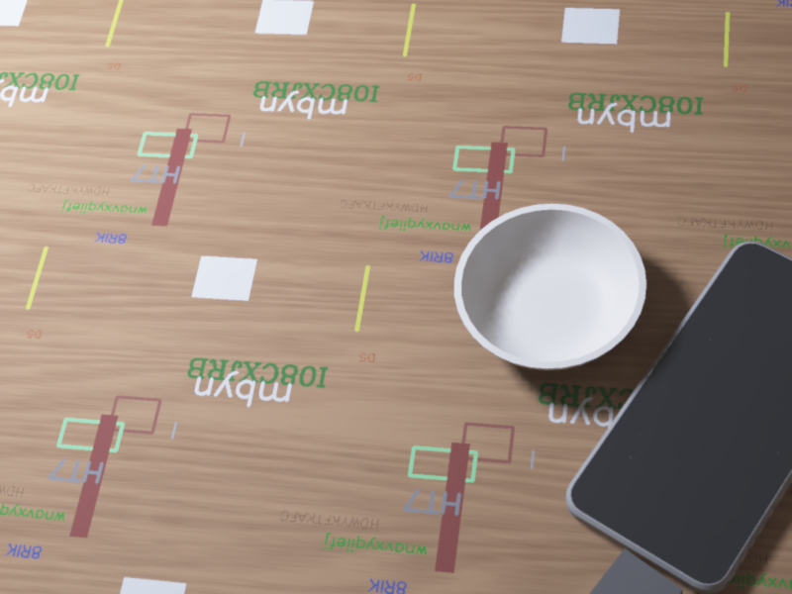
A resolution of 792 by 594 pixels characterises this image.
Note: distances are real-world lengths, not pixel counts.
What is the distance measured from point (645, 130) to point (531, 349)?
0.130 meters

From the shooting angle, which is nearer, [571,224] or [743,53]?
[571,224]

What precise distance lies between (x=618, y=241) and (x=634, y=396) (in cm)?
7.0

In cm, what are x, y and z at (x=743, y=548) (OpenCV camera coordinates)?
(13.6, 9.9, 56.2)

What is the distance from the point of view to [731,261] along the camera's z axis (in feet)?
2.056

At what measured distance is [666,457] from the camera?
585 mm

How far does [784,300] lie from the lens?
0.614 meters

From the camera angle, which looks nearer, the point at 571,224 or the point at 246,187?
the point at 571,224

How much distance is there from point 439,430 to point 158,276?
15.5cm

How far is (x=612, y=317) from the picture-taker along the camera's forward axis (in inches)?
24.44

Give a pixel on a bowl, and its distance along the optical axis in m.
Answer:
(549, 286), 0.636 m

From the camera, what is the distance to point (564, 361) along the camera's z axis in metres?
0.596

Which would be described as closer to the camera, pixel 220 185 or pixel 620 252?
pixel 620 252

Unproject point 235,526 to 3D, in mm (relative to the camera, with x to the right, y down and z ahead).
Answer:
(-67, 96, 602)

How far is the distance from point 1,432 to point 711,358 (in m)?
0.311

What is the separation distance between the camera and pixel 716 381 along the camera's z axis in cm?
59.9

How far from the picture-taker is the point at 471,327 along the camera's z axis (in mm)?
609

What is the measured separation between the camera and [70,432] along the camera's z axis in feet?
2.079
